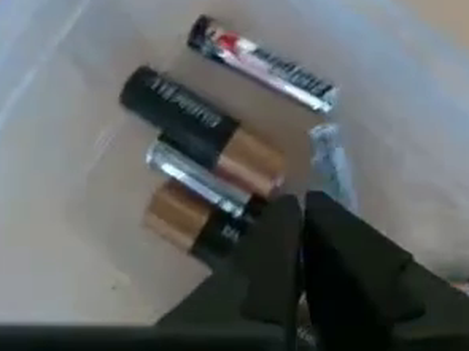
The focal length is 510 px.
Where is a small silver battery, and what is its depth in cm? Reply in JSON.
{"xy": [218, 43], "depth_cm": 13.8}
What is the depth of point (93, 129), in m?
0.159
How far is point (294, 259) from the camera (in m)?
0.074
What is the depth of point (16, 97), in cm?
16.1
